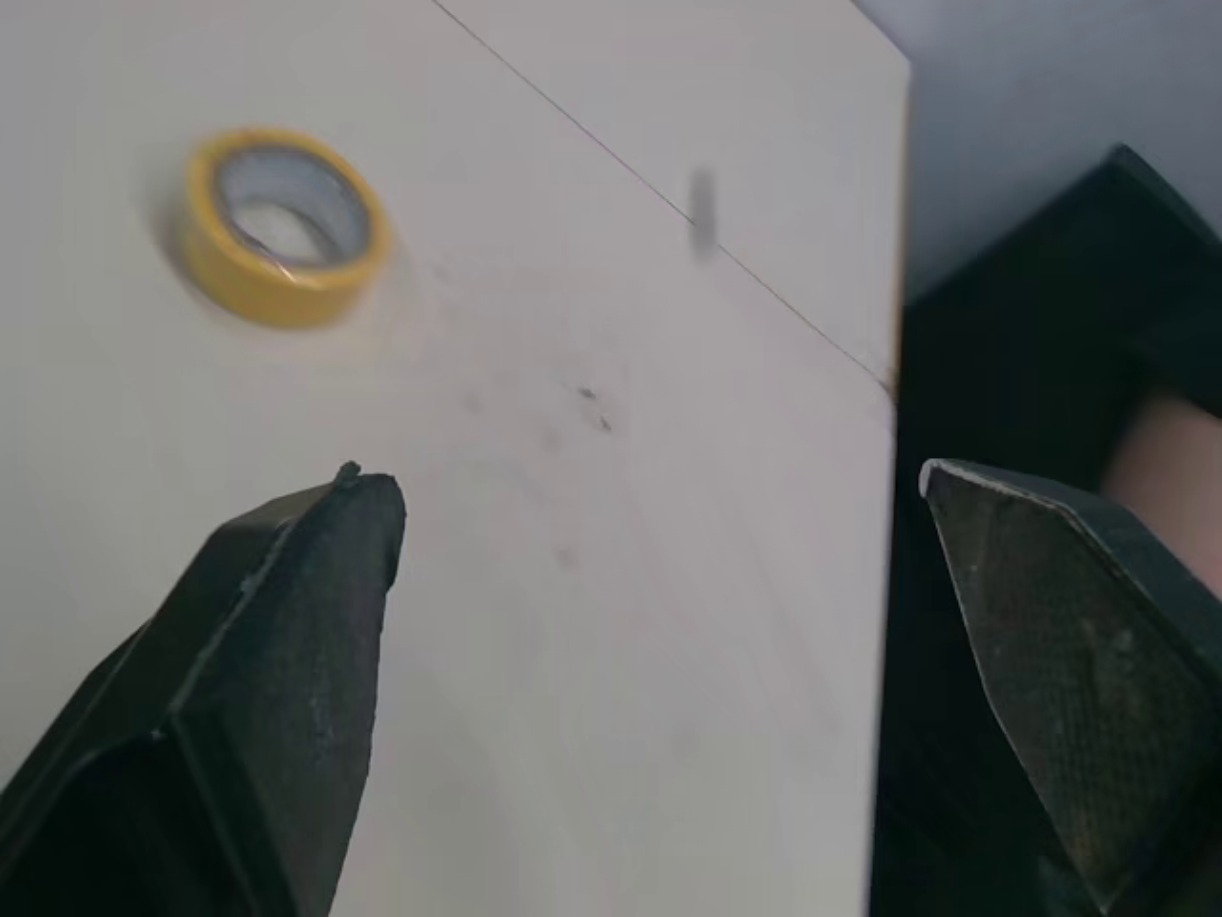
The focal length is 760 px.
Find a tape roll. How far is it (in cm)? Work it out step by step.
Location: (287, 234)
Opposite edges: (184, 227), (386, 227)
Span in pixels = 386 − 184 = 202 px
Real span ≈ 5.2 cm
Distance from the camera = focal length × real span ÷ span in pixels = 760 × 5.2 ÷ 202 = 19.6 cm
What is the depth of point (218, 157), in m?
0.191
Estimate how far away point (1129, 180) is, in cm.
54.0
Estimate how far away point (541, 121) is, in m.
0.310
